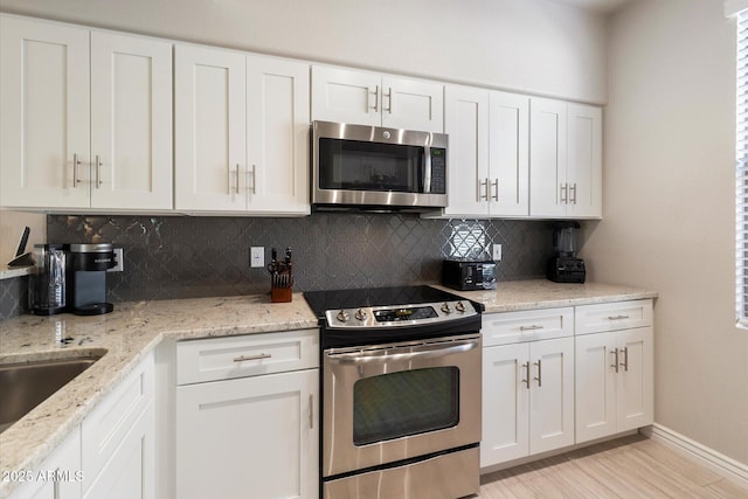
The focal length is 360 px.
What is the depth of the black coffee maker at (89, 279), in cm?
164.3
